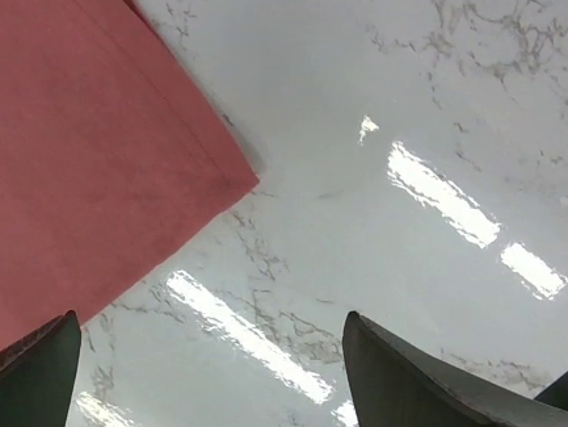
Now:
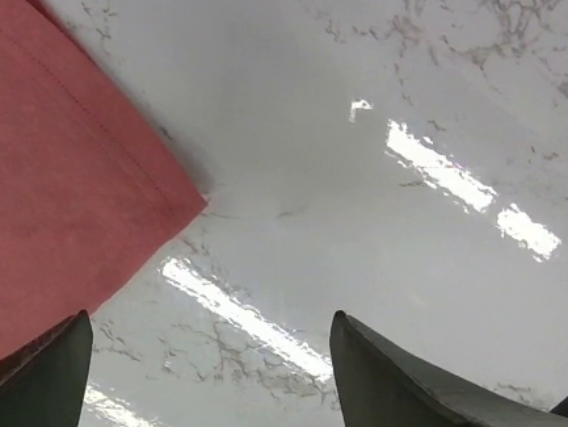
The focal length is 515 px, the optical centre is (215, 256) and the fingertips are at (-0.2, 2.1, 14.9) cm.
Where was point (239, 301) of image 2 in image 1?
[276, 272]
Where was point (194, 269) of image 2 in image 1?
[240, 241]
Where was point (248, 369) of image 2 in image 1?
[279, 335]
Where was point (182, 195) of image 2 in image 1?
[238, 173]
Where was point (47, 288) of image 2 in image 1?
[107, 250]
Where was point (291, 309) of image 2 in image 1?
[322, 281]
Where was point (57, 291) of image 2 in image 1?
[115, 253]
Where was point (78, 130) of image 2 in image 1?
[152, 112]
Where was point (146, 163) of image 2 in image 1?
[208, 144]
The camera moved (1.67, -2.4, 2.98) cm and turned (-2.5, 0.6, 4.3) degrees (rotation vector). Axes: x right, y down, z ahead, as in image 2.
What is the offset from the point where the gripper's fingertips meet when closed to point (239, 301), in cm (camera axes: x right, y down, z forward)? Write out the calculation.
In image 1: (276, 272)
Lens distortion: small
Corrected for the turn = (276, 272) rotated by (2.5, -0.6, -4.3) degrees = (271, 245)
Shift in y = 245 - 301 = -56 px
Pixels from centre = 245 - 256 = -11 px
Depth = (focal length · move down - pixels from centre · move ahead) / shift = (515 · (-2.4) - (-11) · 2.98) / (-56) = (-1236 - (-32.78)) / (-56) = -1203.22 / (-56) = 21.5 cm
Right of the camera = (x - centre x) · depth / focal length = (239 - 215) · 21.5 / 515 = 1.0 cm
Down from the camera = (y - centre y) · depth / focal length = (301 - 256) · 21.5 / 515 = 1.9 cm
Offset = (right, down, depth) - fingertips = (1.0, 1.9, 21.5) - (-0.2, 2.1, 14.9) = (1.2, -0.2, 6.6) cm
Between the fingers? no
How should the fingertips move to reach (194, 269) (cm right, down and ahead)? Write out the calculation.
In image 1: (240, 241)
Lens distortion: small
Corrected for the turn = (240, 241) rotated by (2.5, -0.6, -4.3) degrees = (233, 217)
Shift in y = 217 - 269 = -52 px
Pixels from centre = 217 - 256 = -39 px
Depth = (focal length · move down - pixels from centre · move ahead) / shift = (515 · (-2.4) - (-39) · 2.98) / (-52) = (-1236 - (-116.22)) / (-52) = -1119.78 / (-52) = 21.5 cm
Right of the camera = (x - centre x) · depth / focal length = (194 - 215) · 21.5 / 515 = -0.9 cm
Down from the camera = (y - centre y) · depth / focal length = (269 - 256) · 21.5 / 515 = 0.5 cm
Offset = (right, down, depth) - fingertips = (-0.9, 0.5, 21.5) - (-0.2, 2.1, 14.9) = (-0.7, -1.6, 6.6) cm
Between the fingers? no
